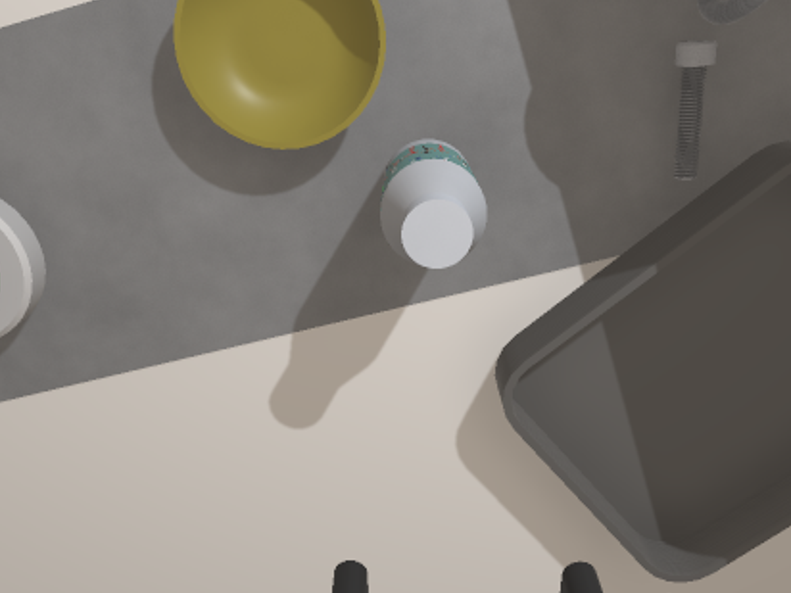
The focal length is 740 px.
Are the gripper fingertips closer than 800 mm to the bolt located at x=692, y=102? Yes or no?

Yes.

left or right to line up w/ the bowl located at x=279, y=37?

Going by the photo, left.

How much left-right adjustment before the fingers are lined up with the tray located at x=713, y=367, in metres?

Best guess: 0.175 m right.

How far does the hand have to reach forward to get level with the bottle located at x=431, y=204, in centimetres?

Approx. 20.1 cm.

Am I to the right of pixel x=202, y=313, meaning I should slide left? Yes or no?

Yes.

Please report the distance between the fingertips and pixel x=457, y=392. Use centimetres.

I'd put it at 32.9 cm.

